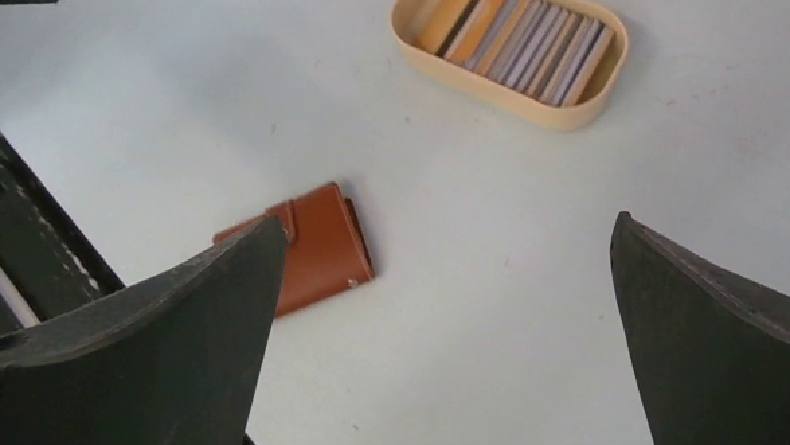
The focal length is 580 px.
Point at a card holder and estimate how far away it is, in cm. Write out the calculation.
Pixel: (327, 258)
Edges: (276, 206), (317, 301)
Size in the image = √((317 - 276)² + (301 - 206)²) = 103 px
Physical size ≈ 7.9 cm
Depth = focal length × physical size / size in the image = 580 × 7.9 / 103 = 44.5 cm
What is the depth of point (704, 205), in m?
0.427
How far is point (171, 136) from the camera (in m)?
0.502
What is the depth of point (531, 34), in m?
0.460
